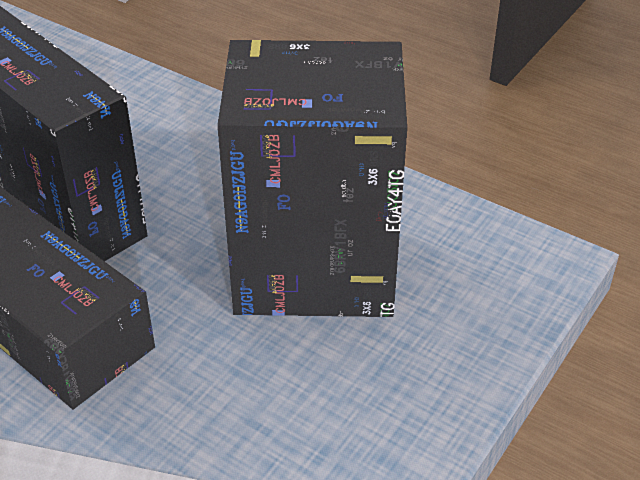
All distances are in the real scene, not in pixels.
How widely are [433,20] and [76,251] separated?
1.65 metres

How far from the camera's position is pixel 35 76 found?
477 mm

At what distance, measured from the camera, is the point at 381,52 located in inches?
17.60

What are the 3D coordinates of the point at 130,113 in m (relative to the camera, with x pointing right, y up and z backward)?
(-0.110, 0.073, -0.602)

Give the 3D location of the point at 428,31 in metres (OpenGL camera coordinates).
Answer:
(0.208, 0.400, -1.996)

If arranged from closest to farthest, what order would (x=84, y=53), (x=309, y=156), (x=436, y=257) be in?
(x=309, y=156) → (x=436, y=257) → (x=84, y=53)

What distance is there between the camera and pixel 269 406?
0.45 meters

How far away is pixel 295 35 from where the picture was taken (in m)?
1.99

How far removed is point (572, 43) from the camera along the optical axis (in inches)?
77.43

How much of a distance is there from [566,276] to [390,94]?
0.14 m

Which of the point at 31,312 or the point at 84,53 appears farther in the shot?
the point at 84,53

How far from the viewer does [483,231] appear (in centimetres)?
53.0

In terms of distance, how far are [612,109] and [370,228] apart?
1470 millimetres

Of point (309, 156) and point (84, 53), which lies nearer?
point (309, 156)

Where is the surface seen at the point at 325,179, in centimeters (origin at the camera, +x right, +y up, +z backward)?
(0.2, 2.5, -42.9)

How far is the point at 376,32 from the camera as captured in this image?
1.99m

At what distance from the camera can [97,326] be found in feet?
1.42

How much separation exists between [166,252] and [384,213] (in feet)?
0.43

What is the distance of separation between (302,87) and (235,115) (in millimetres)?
33

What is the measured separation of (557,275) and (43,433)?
0.822 ft

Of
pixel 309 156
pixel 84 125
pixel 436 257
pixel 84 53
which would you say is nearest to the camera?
pixel 309 156

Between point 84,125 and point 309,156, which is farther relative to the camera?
point 84,125

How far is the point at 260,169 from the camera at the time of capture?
42.6 centimetres
